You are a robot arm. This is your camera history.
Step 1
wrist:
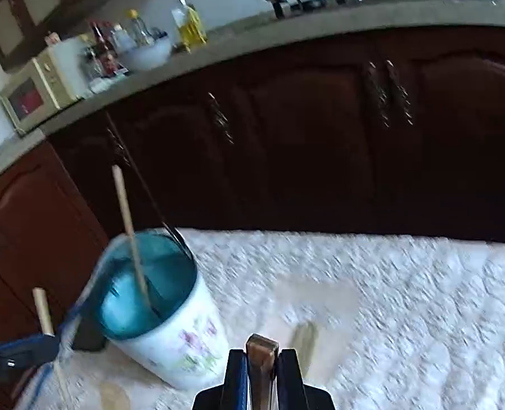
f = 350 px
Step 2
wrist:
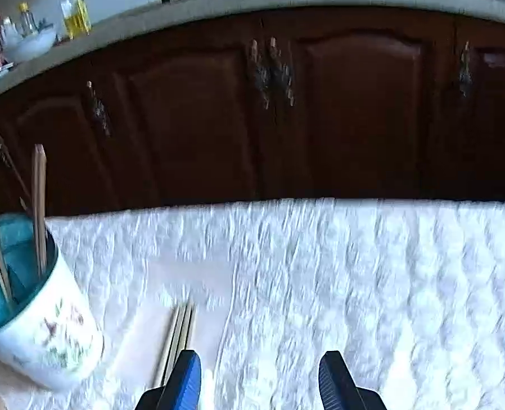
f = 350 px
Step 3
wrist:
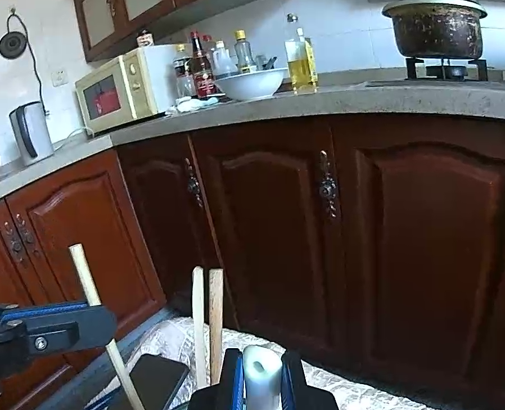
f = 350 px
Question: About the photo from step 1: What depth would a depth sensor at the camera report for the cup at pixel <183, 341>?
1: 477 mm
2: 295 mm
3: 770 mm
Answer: 2

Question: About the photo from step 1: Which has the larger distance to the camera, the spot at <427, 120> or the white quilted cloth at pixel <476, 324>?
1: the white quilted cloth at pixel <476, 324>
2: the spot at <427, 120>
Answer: 2

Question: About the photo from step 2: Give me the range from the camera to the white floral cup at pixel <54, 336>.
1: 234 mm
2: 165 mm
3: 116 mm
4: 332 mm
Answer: 1

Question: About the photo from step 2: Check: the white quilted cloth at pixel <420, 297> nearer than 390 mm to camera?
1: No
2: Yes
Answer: 2

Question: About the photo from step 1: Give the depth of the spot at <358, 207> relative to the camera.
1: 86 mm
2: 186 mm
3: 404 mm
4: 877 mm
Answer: 4

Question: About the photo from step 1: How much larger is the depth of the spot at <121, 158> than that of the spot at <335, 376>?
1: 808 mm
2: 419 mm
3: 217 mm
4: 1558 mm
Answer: 1

